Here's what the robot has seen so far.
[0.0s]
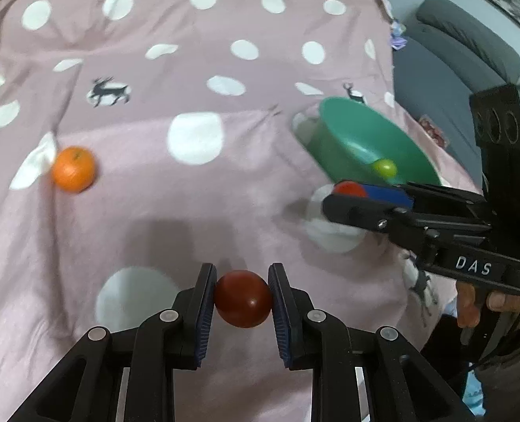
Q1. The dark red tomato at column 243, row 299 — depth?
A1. 98 mm

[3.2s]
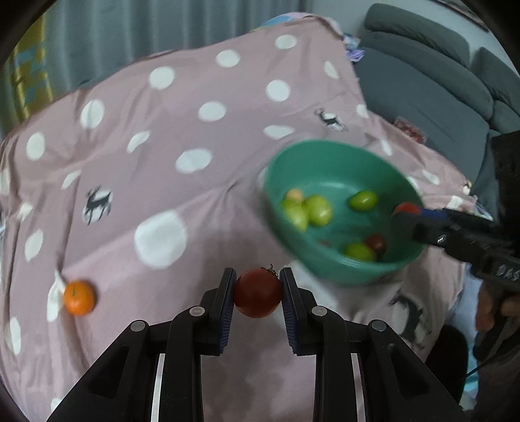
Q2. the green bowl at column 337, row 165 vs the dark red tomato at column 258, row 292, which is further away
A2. The green bowl

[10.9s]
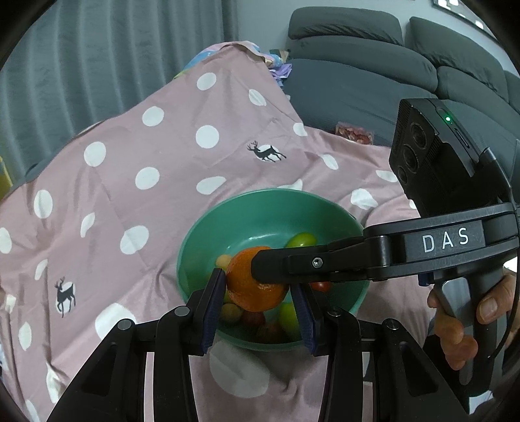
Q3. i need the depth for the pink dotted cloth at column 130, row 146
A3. 437 mm

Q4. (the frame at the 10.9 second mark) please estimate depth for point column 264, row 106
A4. 533 mm

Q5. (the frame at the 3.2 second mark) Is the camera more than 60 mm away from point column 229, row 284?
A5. Yes

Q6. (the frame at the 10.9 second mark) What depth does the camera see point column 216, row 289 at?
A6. 97 mm

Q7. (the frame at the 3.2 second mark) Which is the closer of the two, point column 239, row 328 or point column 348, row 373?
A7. Point column 348, row 373

